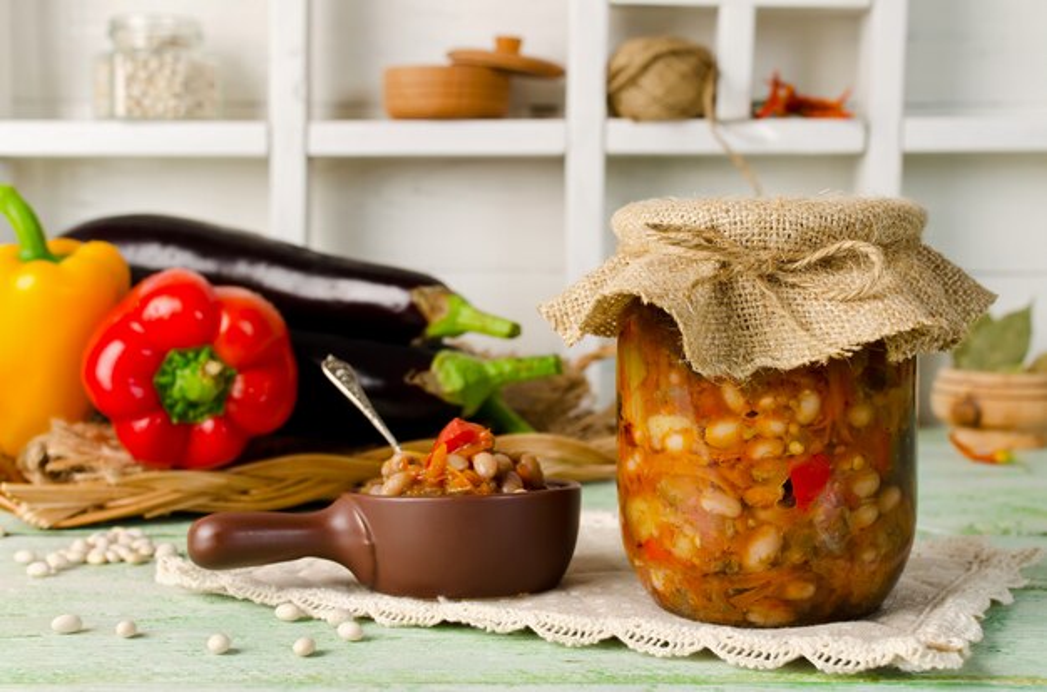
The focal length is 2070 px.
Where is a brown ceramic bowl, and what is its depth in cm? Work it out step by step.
Position in the image: (413, 542)
Edges: (189, 542), (574, 542)
Apparent size = 574 - 189 = 385 px
Physical size ≈ 12.0 cm
Distance from the camera = focal length * physical size / apparent size = 2070 * 12.0 / 385 = 64.5 cm
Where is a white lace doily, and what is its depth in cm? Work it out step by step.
Position in the image: (644, 625)
Edges: (163, 579), (1006, 599)
Apparent size = sqrt((1006 - 163)^2 + (599 - 579)^2) = 843 px
Physical size ≈ 25.8 cm
Distance from the camera = focal length * physical size / apparent size = 2070 * 25.8 / 843 = 63.4 cm
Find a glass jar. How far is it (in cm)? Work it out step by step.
Position in the image: (765, 482)
Edges: (621, 415), (909, 549)
Apparent size = sqrt((909 - 621)^2 + (549 - 415)^2) = 318 px
Physical size ≈ 9.2 cm
Distance from the camera = focal length * physical size / apparent size = 2070 * 9.2 / 318 = 59.9 cm
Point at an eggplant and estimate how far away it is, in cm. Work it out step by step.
Position in the image: (300, 281)
Edges: (72, 228), (514, 335)
Apparent size = sqrt((514 - 72)^2 + (335 - 228)^2) = 455 px
Physical size ≈ 21.4 cm
Distance from the camera = focal length * physical size / apparent size = 2070 * 21.4 / 455 = 97.4 cm
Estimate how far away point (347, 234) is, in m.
1.19
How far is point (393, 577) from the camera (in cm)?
64.5
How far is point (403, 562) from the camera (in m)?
0.64
